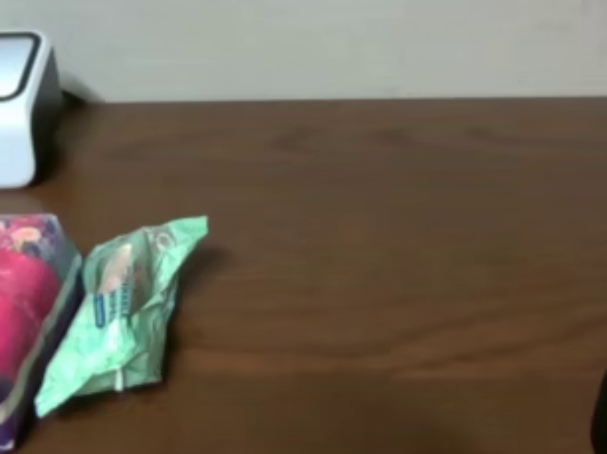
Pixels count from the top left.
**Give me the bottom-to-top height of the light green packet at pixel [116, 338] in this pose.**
Approximately 0.047 m

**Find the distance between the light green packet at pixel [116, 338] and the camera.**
Approximately 0.285 m

